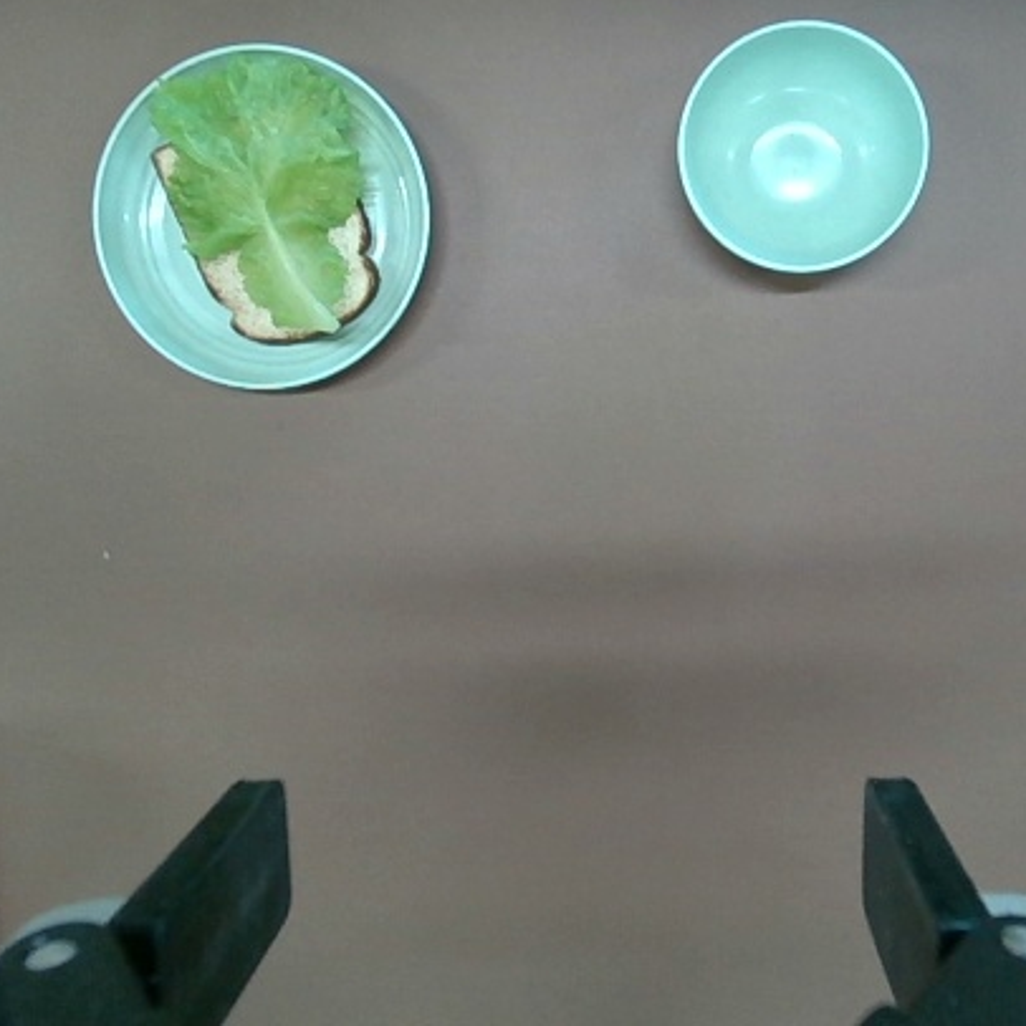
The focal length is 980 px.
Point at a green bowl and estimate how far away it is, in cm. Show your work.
Position in the image: (802, 135)
Endpoints: (678, 146), (928, 146)
Apparent span = 928 − 678 = 250 px
Real span ≈ 13.7 cm
Distance from the camera = focal length × real span / apparent span = 980 × 13.7 / 250 = 53.7 cm
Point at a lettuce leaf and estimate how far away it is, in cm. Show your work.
Position in the image: (264, 180)
Endpoints: (245, 55), (281, 323)
Apparent span = √((281 − 245)² + (323 − 55)²) = 270 px
Real span ≈ 15.6 cm
Distance from the camera = focal length × real span / apparent span = 980 × 15.6 / 270 = 56.6 cm
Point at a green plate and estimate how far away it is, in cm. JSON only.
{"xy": [157, 286], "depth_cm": 58.2}
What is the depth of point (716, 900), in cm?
61.1
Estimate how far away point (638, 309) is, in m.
0.588
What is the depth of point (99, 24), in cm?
58.6
